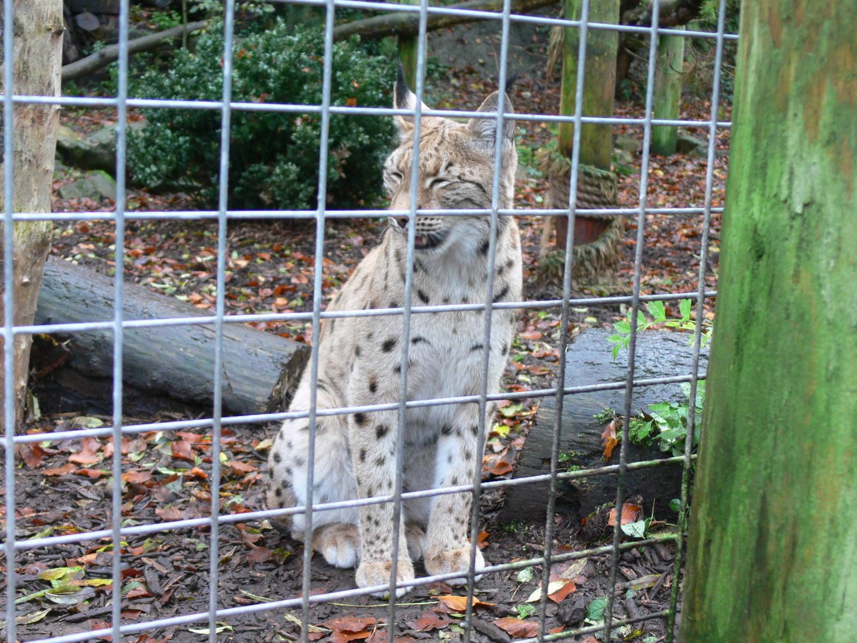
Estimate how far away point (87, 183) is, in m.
6.230
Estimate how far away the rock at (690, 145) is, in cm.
920.0
